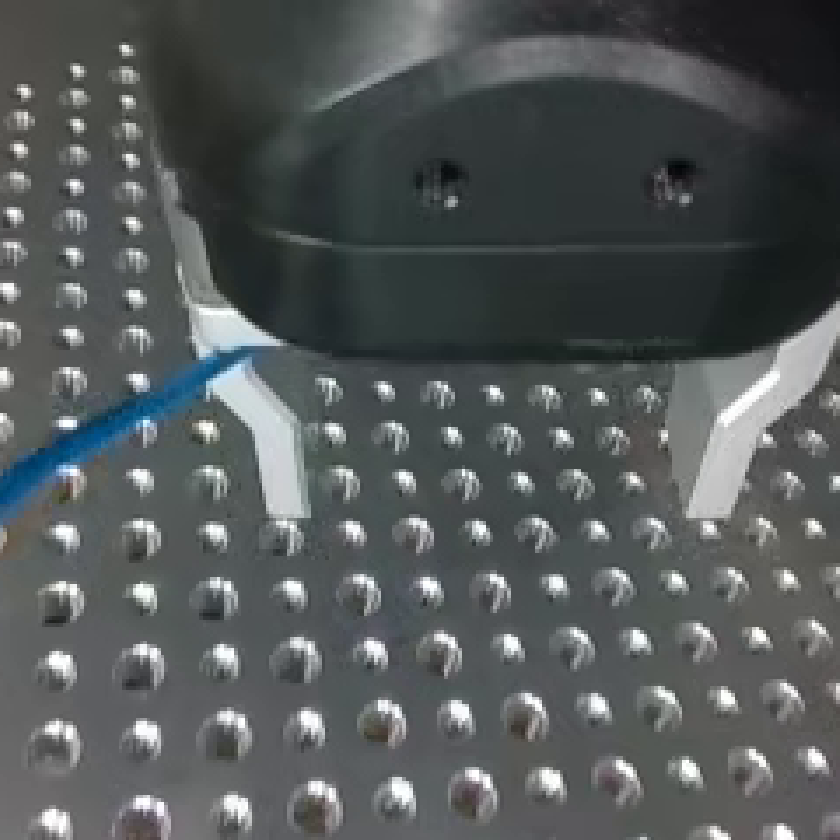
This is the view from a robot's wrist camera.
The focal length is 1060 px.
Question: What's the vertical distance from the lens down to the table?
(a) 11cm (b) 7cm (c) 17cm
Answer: (c)

